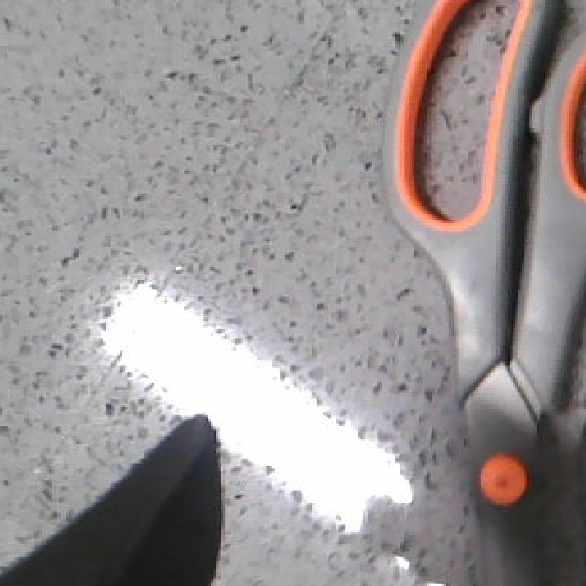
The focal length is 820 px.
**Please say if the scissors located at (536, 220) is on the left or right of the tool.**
Right for the scissors located at (536, 220).

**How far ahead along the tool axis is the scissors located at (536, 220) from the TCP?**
The scissors located at (536, 220): 77 millimeters.

